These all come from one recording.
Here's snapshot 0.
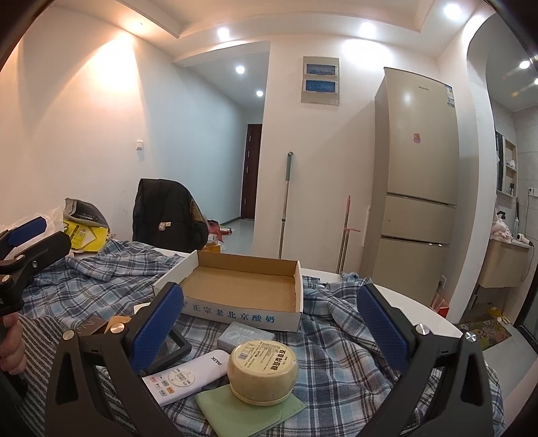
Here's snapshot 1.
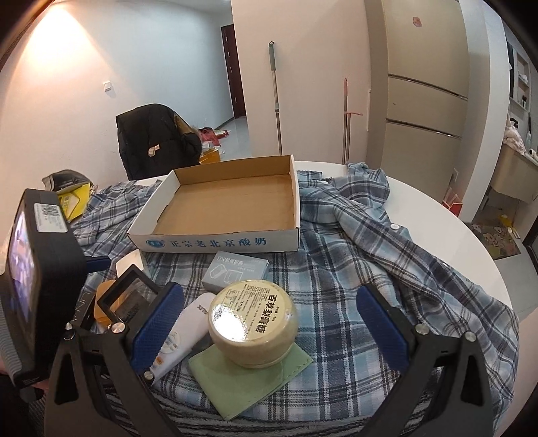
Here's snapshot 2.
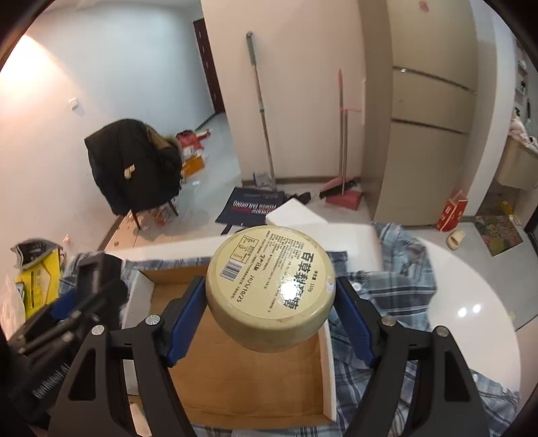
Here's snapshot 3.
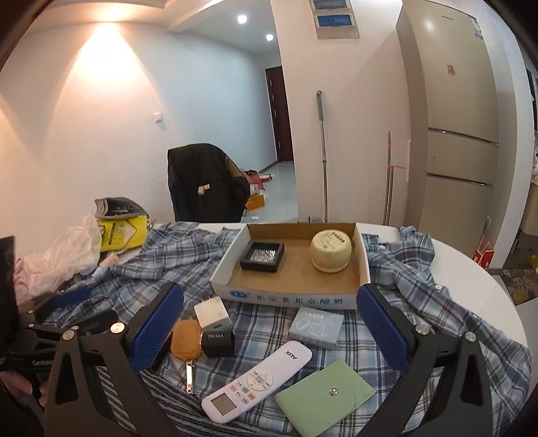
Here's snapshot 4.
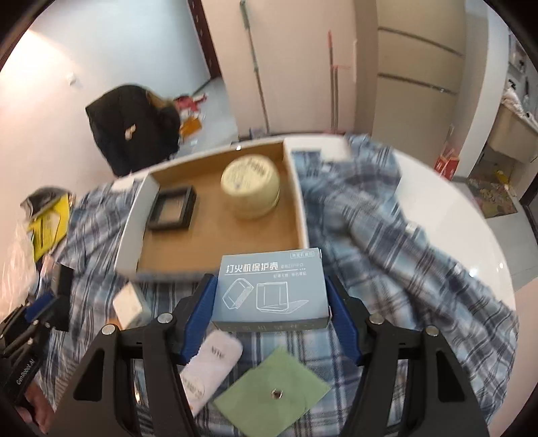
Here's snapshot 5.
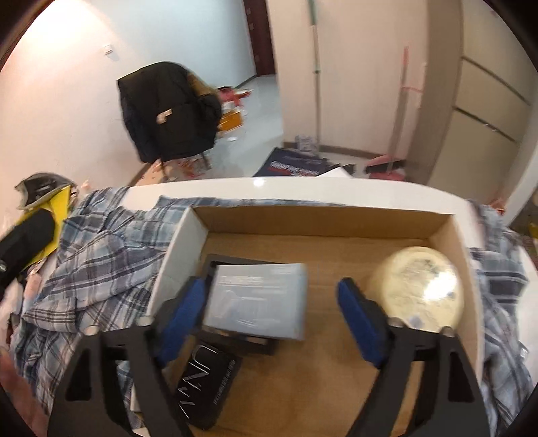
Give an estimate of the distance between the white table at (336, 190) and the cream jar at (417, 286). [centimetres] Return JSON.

{"value_cm": 15}

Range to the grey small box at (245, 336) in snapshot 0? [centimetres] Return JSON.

{"value_cm": 25}

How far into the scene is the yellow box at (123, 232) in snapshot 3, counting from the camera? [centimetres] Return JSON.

{"value_cm": 55}

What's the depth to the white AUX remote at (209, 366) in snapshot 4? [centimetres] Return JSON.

{"value_cm": 16}

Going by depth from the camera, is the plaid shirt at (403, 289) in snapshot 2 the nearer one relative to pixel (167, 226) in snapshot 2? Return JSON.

{"value": true}

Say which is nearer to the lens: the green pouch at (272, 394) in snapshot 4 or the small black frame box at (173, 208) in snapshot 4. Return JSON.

{"value": "green pouch"}

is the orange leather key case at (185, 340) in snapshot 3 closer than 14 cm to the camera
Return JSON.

{"value": false}

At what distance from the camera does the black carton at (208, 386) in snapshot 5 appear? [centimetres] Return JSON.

{"value_cm": 11}

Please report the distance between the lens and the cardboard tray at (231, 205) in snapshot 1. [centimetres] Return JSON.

{"value_cm": 33}

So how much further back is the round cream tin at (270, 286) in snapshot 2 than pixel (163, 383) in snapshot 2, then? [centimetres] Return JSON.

{"value_cm": 5}

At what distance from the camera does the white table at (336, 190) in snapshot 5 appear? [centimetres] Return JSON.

{"value_cm": 23}

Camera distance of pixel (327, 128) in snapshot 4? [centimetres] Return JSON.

{"value_cm": 147}

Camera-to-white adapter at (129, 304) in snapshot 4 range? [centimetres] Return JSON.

{"value_cm": 20}

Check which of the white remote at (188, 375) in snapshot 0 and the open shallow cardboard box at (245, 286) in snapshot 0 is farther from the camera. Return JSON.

{"value": "open shallow cardboard box"}

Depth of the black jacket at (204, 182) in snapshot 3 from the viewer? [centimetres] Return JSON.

{"value_cm": 149}

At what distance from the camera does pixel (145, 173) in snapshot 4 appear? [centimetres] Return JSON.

{"value_cm": 40}

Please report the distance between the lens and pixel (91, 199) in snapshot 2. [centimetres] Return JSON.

{"value_cm": 133}

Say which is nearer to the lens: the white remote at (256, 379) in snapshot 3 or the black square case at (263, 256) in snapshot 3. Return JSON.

{"value": "white remote"}

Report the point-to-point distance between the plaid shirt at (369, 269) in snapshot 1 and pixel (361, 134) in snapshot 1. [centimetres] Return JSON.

{"value_cm": 150}

